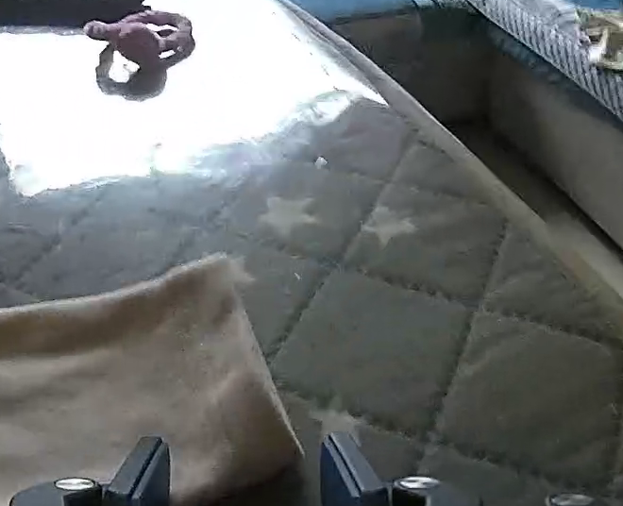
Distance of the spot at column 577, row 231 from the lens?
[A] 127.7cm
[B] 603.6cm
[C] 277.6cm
A
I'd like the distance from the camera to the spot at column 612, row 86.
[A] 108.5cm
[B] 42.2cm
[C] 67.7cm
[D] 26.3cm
A
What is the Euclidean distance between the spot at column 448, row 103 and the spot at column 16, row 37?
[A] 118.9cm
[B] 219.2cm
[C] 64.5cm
A
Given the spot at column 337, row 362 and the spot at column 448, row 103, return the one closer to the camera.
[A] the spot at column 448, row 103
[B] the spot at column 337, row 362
B
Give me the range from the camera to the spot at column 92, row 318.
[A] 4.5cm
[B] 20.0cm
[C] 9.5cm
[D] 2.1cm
B
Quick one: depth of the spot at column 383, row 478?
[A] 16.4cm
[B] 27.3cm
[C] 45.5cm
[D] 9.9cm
A
